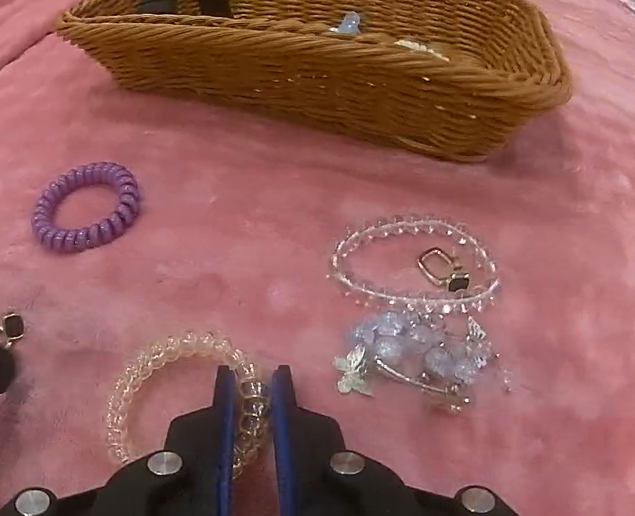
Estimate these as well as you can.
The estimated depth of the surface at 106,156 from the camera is twenty centimetres.
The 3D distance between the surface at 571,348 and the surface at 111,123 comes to twenty-five centimetres.
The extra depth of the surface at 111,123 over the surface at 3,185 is three centimetres.
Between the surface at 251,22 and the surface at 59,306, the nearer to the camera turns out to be the surface at 59,306.
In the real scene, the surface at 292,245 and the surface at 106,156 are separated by eleven centimetres, point to point.
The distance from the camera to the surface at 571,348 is fourteen centimetres.
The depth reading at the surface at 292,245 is sixteen centimetres.
